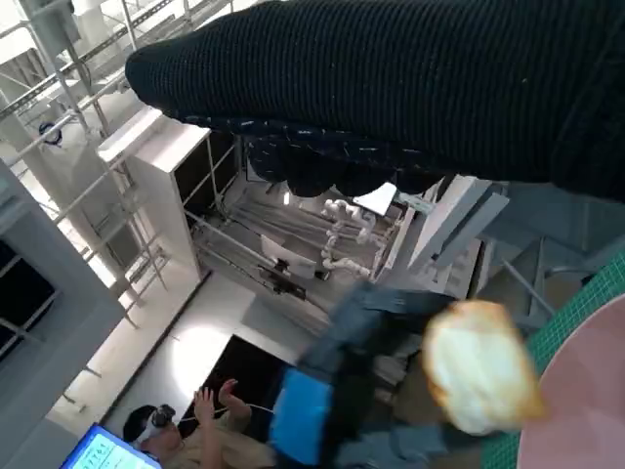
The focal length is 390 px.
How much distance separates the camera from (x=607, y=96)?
71 millimetres

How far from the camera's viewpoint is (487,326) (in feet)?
0.52

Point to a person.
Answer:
(211, 445)

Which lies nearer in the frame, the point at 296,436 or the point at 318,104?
the point at 318,104

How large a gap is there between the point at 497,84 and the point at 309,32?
44 mm

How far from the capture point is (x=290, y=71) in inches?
3.66

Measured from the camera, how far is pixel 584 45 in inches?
2.82

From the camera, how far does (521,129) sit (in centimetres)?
8.2

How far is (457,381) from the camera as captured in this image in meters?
0.16

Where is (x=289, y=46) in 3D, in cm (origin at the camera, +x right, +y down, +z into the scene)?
(-0.5, -4.4, 9.2)

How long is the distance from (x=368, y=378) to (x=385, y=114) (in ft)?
0.50

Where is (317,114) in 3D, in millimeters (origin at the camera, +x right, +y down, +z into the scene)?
(2, -29, 95)

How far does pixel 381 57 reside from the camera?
3.45 inches

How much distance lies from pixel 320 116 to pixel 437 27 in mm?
32

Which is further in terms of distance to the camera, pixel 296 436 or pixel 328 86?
pixel 296 436

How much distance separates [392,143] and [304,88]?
0.081 ft

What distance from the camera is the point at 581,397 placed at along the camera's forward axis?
0.843 ft
